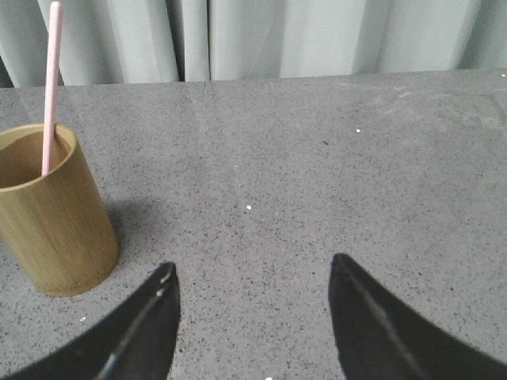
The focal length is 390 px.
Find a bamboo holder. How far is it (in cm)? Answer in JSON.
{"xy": [57, 231], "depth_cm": 28.9}
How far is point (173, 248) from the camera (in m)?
0.380
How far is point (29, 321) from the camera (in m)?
0.325
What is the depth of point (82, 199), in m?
0.298
